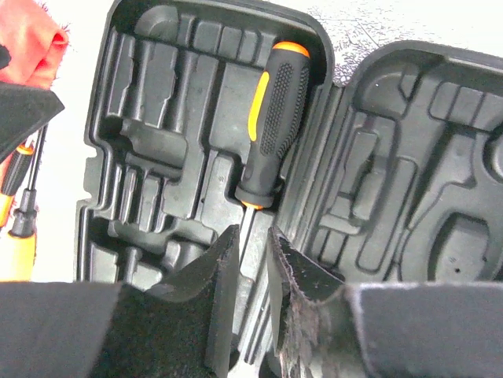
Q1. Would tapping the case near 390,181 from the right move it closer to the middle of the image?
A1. Yes.

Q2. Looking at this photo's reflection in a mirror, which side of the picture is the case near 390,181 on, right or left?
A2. Left.

